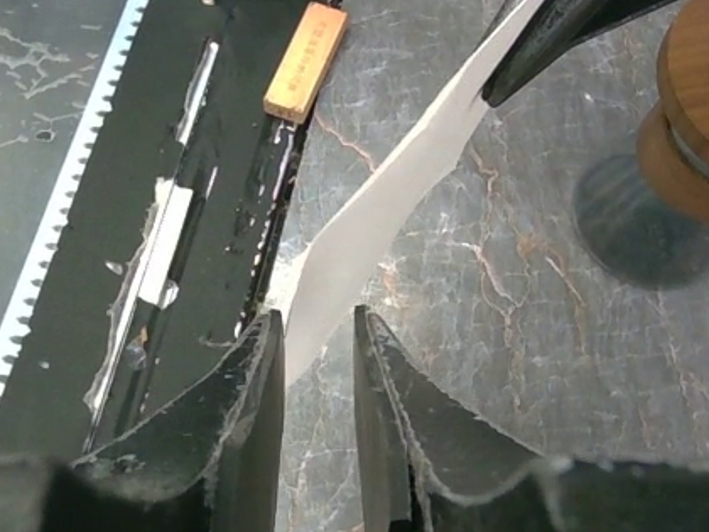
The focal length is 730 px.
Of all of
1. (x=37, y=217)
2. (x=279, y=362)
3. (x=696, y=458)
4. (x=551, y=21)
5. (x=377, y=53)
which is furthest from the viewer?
(x=377, y=53)

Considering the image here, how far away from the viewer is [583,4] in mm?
161

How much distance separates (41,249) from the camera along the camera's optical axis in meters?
0.401

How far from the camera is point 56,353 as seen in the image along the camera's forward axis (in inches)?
15.01

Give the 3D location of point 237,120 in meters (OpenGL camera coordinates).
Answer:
(-0.070, 0.086, -0.429)

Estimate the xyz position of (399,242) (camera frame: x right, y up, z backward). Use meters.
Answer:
(0.024, 0.013, -0.409)

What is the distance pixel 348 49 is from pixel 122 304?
0.675 feet

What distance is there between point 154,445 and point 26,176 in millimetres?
380

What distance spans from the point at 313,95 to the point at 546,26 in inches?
10.86

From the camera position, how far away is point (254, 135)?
42.7 centimetres

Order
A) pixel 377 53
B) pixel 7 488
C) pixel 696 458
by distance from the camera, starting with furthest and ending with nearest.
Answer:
pixel 377 53 > pixel 696 458 > pixel 7 488

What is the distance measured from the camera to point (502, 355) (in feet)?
1.284

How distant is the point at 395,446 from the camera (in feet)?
0.275

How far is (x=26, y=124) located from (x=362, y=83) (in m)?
0.203

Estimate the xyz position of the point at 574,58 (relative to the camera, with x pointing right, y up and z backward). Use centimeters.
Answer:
(13.5, 12.8, -45.1)

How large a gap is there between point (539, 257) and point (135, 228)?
0.741 feet

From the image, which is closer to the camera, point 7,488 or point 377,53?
point 7,488

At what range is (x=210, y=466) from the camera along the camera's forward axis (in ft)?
0.239

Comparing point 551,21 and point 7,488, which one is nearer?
point 7,488

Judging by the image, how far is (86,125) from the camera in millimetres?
425

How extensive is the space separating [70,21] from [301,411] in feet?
0.931

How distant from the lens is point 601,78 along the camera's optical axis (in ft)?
1.465

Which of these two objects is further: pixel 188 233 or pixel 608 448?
pixel 188 233
